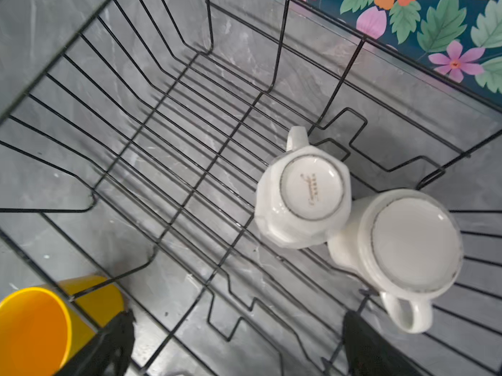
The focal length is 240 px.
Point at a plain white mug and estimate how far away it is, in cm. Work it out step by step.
Location: (397, 244)
Opposite edges: (371, 284), (447, 210)
Apparent size = √((447 - 371)² + (284 - 210)²) = 106 px
Actual size ≈ 8.1 cm
Distance from the camera = focal length · actual size / apparent size = 240 · 8.1 / 106 = 18.3 cm
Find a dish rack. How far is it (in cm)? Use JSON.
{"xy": [150, 137], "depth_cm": 34.2}
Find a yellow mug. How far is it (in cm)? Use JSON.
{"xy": [35, 334], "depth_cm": 24.6}
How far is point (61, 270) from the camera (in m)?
0.314
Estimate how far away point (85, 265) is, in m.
0.313
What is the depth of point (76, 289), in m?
0.238
